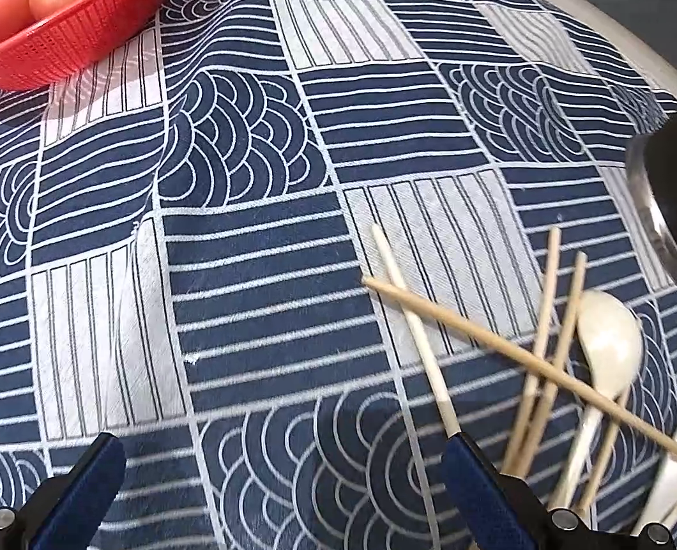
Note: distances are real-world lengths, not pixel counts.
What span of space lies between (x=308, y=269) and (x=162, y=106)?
0.113 metres

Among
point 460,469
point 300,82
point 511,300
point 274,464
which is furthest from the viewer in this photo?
point 300,82

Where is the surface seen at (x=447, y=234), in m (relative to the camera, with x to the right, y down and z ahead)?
(0.044, -0.017, 0.154)

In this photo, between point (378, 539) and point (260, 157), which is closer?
point (378, 539)

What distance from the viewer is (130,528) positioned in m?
0.105

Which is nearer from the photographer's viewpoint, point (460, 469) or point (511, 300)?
point (460, 469)

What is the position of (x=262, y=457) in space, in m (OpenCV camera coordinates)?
(-0.024, 0.061, 0.120)

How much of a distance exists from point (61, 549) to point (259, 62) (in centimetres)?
21.2

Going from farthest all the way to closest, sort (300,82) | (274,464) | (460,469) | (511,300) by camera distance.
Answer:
(300,82), (511,300), (274,464), (460,469)

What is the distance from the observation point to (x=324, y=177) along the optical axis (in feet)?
0.519

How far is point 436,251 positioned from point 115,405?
0.134 metres

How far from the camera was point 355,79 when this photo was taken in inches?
7.13

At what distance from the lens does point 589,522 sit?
0.386 feet

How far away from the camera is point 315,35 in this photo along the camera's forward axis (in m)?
0.193

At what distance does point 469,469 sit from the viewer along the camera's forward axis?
9.2 cm

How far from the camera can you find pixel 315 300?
140 millimetres

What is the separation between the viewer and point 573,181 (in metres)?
0.172

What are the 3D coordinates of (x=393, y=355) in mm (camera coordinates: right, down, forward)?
(20, 28, 136)

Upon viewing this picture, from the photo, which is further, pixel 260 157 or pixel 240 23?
pixel 240 23

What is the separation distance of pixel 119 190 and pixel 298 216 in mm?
80

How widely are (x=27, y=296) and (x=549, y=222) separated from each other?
234 mm

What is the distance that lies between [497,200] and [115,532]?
20.5 centimetres

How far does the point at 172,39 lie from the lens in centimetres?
18.7
